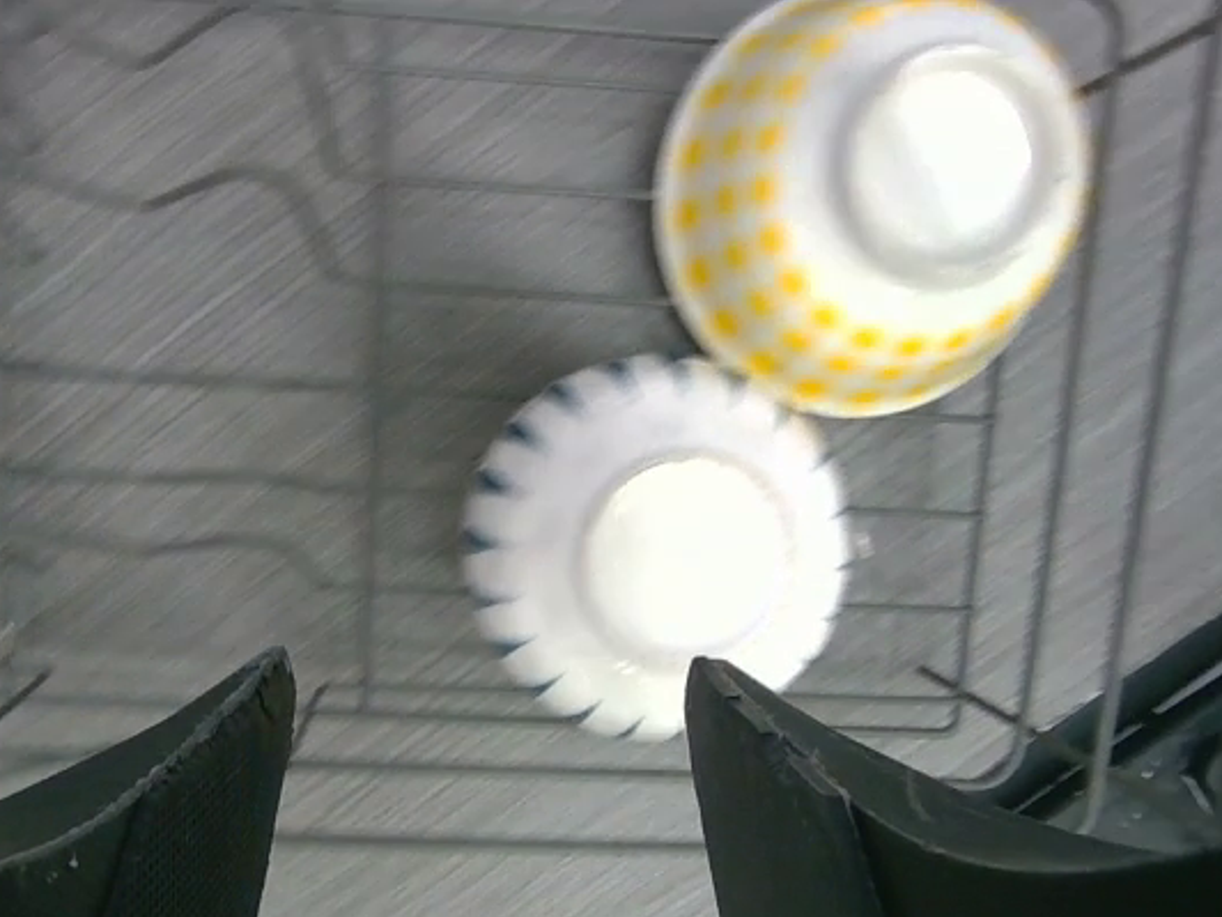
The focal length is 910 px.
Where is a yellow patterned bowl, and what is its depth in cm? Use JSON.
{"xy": [871, 182], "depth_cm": 21.3}
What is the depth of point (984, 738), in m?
0.319
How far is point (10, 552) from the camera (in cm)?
28.9
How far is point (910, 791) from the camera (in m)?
0.088
